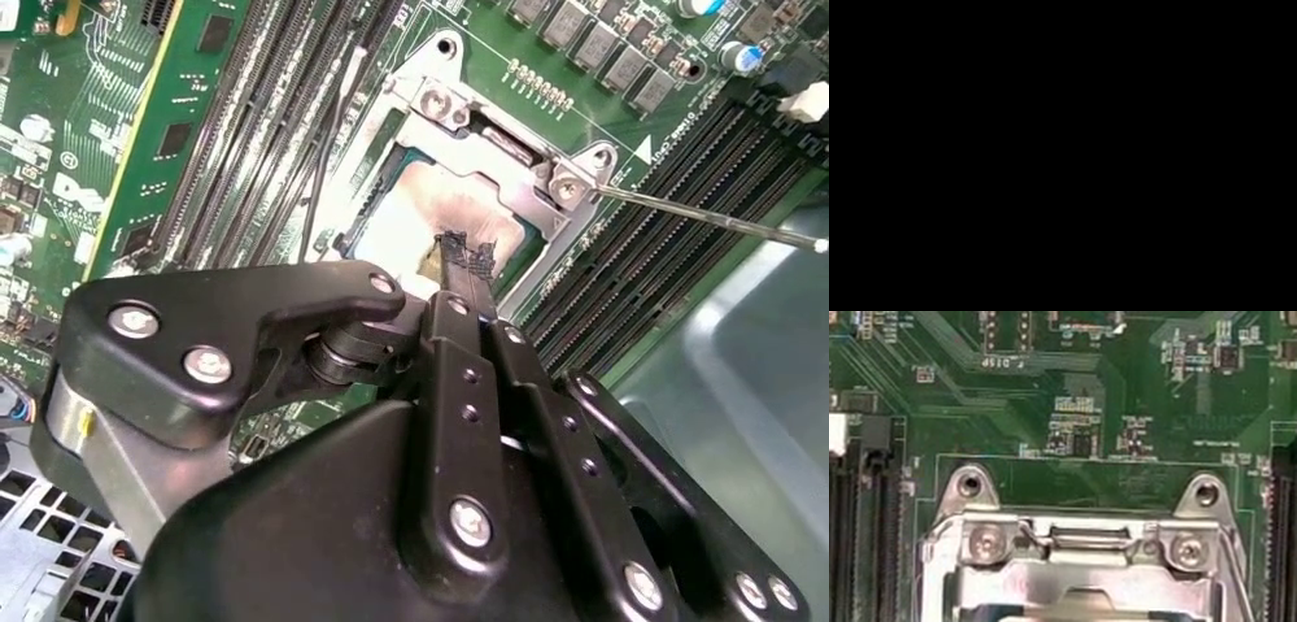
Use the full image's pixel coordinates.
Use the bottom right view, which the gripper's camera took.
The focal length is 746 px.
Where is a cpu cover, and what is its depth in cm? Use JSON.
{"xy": [1076, 562], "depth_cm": 16.9}
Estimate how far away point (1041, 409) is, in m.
0.175
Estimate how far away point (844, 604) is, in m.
0.172
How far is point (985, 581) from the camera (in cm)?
16.8
